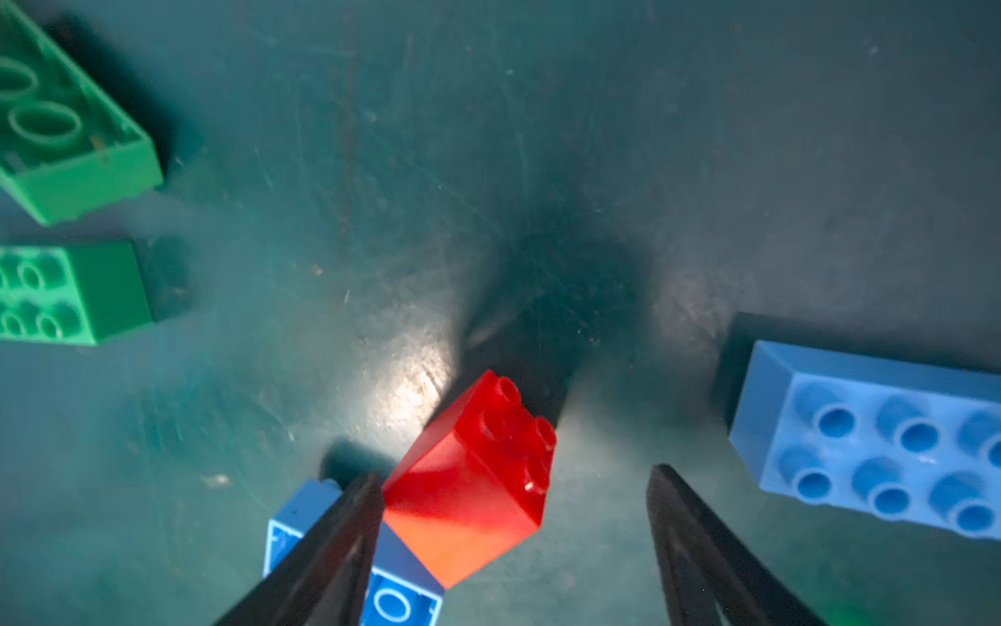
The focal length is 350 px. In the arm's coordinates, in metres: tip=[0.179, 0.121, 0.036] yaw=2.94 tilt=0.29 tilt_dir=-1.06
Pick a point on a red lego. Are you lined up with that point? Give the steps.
Red lego: pixel (464, 492)
Spot straight below the gripper: (496, 494)
Offset right in the picture ≈ -0.008 m
Offset up in the picture ≈ 0.003 m
Picture right, in the arm's axes = (cos(yaw), sin(yaw)) = (cos(2.94), sin(2.94)) = (-0.980, 0.200)
Picture up, in the arm's axes = (-sin(yaw), cos(yaw)) = (-0.200, -0.980)
Move = offset right * picture right + offset up * picture up = -0.008 * (-0.980, 0.200) + 0.003 * (-0.200, -0.980) = (0.007, -0.005) m
Target = tip + move = (0.179, 0.121) + (0.007, -0.005) = (0.186, 0.116) m
Distance to move = sqrt(0.007^2 + (-0.005)^2) = 0.009 m
Lined up (within 0.02 m)? 0.009 < 0.02, so yes
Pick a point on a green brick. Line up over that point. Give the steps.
Green brick: pixel (92, 175)
Spot straight below the gripper: (496, 494)
Offset right in the picture ≈ -0.122 m
Offset up in the picture ≈ 0.078 m
Picture right, in the arm's axes = (cos(yaw), sin(yaw)) = (cos(2.94), sin(2.94)) = (-0.980, 0.200)
Picture up, in the arm's axes = (-sin(yaw), cos(yaw)) = (-0.200, -0.980)
Move = offset right * picture right + offset up * picture up = -0.122 * (-0.980, 0.200) + 0.078 * (-0.200, -0.980) = (0.104, -0.101) m
Target = tip + move = (0.179, 0.121) + (0.104, -0.101) = (0.283, 0.020) m
Distance to move = sqrt(0.104^2 + (-0.101)^2) = 0.145 m
Lined up before the move (within 0.02 m)? 0.145 >= 0.02, so no
